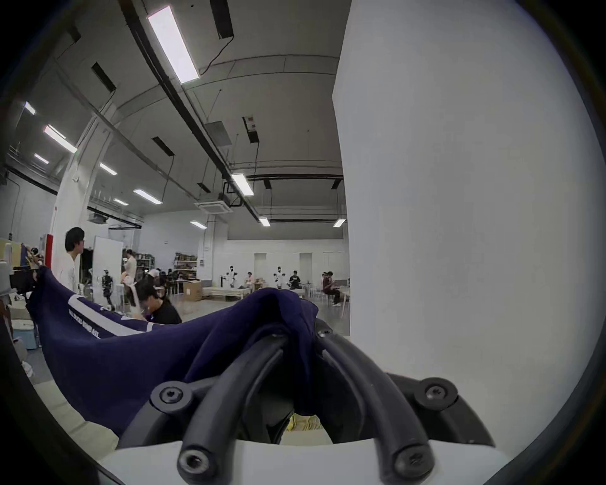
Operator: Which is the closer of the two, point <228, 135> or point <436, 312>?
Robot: point <436, 312>
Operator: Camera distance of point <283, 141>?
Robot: about 517 centimetres
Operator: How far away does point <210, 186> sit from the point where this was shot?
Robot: about 764 centimetres
